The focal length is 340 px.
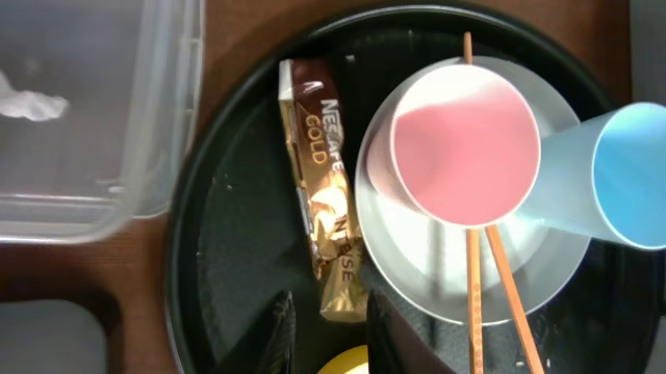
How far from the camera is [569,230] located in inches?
8.21

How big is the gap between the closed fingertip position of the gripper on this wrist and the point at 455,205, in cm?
10.2

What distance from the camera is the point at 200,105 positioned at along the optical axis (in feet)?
0.72

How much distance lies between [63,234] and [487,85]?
0.19 m

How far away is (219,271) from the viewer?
21.8 cm

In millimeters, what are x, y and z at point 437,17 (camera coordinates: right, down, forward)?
(74, -123, 241)

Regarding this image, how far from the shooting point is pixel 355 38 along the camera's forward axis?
237mm

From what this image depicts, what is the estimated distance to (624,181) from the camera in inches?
8.26

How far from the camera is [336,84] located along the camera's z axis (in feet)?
0.78

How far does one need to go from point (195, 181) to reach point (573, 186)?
21.6cm

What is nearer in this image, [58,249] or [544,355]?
[58,249]

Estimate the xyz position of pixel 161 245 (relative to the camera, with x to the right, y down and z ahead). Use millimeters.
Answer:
(-110, 37, 215)

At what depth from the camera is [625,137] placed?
0.646 ft

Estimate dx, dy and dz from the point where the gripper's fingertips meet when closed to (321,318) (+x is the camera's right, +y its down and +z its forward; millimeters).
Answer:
(-8, 55, 134)

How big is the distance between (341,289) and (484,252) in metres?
0.12

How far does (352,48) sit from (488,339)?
0.24 metres

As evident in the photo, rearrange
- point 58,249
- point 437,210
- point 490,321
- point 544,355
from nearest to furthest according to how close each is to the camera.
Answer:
point 437,210 < point 58,249 < point 490,321 < point 544,355

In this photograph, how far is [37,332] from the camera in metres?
0.20

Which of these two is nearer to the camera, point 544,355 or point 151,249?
point 151,249

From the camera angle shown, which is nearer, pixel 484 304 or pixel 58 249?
pixel 58 249

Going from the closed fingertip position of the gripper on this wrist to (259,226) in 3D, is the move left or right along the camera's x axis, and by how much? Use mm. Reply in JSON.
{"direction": "left", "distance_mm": 48}

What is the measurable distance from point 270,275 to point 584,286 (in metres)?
0.25

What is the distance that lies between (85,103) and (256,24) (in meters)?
0.12

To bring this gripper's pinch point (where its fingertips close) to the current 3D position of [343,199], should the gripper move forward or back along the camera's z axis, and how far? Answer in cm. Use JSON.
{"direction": "forward", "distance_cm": 11.5}

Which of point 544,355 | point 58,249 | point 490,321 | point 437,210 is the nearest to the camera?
point 437,210

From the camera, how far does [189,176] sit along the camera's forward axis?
202 mm

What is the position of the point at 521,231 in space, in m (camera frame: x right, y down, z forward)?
(0.145, 0.033, 0.259)
